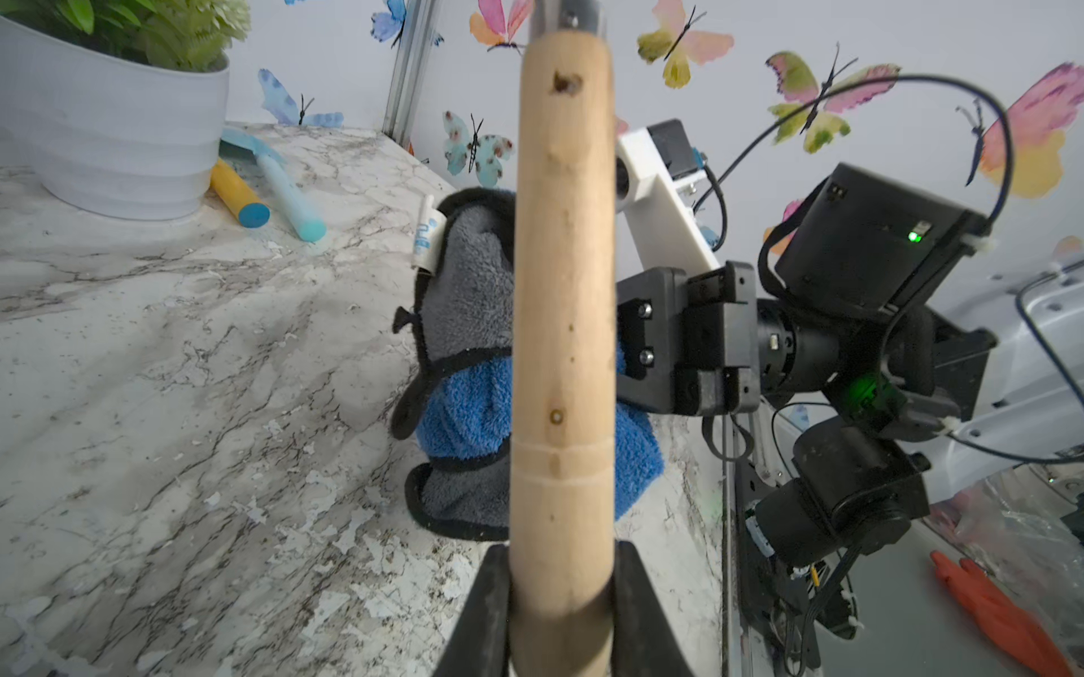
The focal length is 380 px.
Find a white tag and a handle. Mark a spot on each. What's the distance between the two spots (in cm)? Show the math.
White tag: at (431, 219), depth ≈ 16.1 cm
Handle: at (310, 229), depth ≈ 36.1 cm
Difference across the image ≈ 18.4 cm
Depth difference = 36.1 - 16.1 = 20.0 cm
Total distance = √(difference across the image² + depth difference²) = √(18.4² + 20.0²) = 27.2 cm
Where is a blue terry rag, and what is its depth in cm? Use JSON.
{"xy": [464, 426], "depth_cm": 15.1}
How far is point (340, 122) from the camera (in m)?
0.595
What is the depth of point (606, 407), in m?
0.069
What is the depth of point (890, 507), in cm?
27.7
